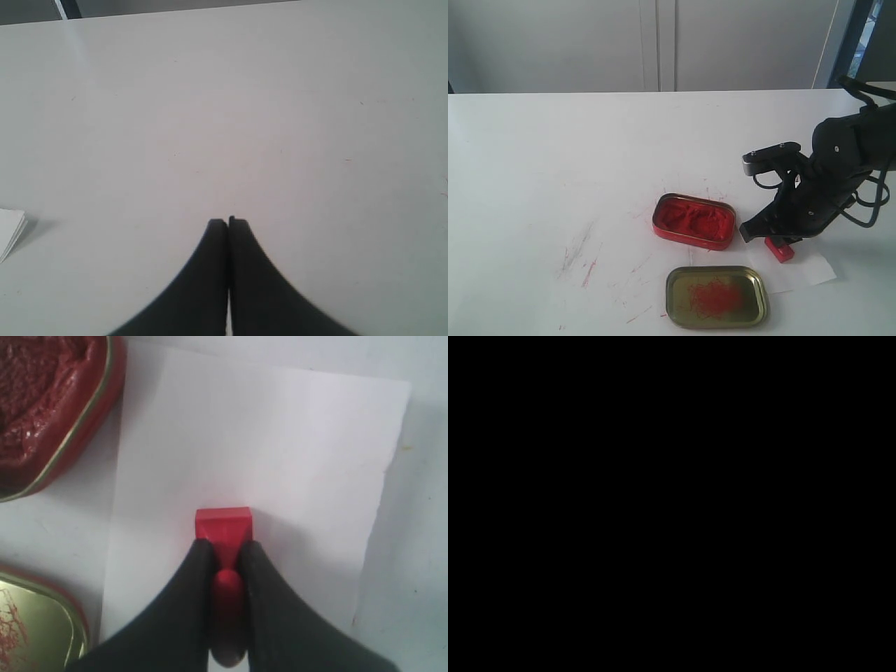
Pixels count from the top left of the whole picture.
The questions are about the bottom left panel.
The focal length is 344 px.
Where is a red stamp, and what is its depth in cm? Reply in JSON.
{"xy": [223, 523], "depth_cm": 11.9}
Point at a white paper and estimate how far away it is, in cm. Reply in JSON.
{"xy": [280, 448], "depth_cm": 12.6}
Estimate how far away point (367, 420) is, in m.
0.12
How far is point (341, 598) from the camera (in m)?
0.14
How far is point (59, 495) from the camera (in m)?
0.13
